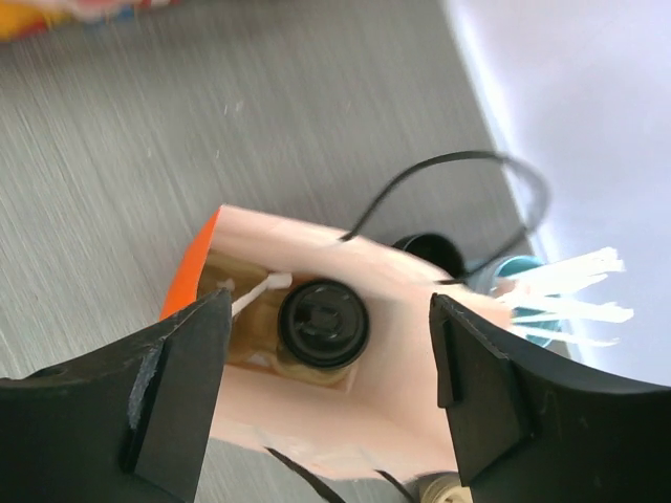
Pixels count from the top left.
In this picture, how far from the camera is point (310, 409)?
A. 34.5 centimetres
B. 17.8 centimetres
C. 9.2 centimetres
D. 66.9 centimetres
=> A. 34.5 centimetres
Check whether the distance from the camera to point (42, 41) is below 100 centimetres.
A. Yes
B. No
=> A. Yes
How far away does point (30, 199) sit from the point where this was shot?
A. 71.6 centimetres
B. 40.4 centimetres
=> B. 40.4 centimetres
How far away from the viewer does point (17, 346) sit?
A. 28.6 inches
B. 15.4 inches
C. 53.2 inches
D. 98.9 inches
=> B. 15.4 inches
